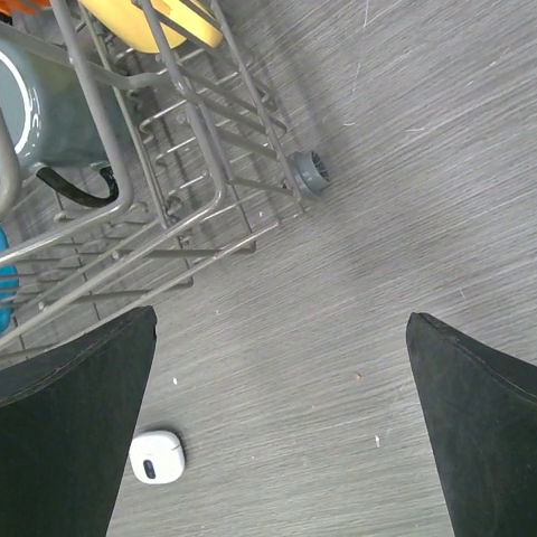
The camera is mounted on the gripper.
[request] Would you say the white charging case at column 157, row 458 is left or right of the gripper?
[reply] left
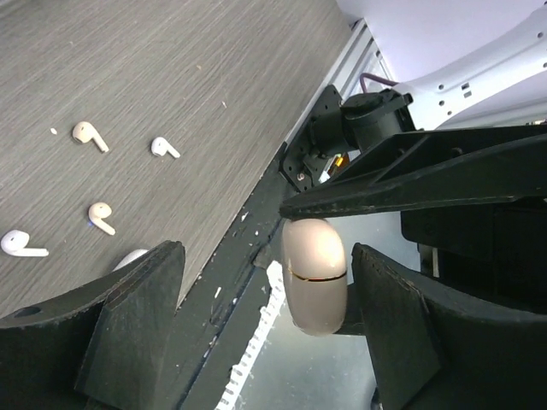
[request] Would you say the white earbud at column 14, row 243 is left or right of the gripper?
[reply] left
